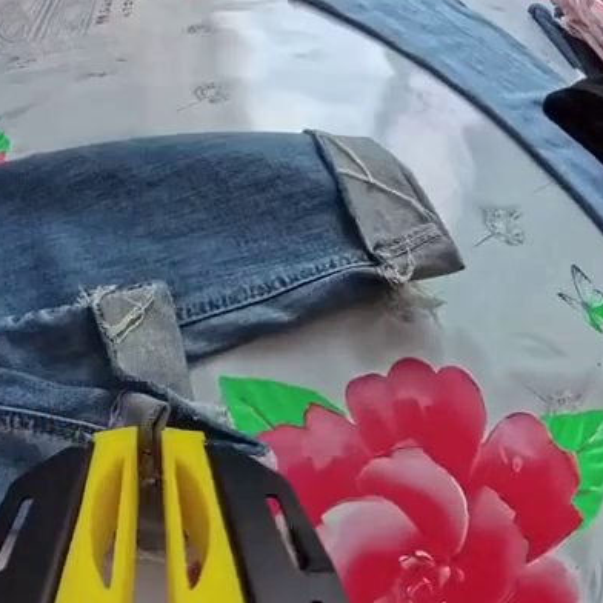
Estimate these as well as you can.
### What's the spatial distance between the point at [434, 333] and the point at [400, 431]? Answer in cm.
6.5 centimetres

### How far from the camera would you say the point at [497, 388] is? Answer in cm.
24.9 centimetres

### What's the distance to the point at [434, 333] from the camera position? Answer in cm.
26.0 centimetres

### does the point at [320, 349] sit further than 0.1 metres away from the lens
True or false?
true

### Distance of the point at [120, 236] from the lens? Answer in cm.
24.9 centimetres

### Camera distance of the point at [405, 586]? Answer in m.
0.181 metres

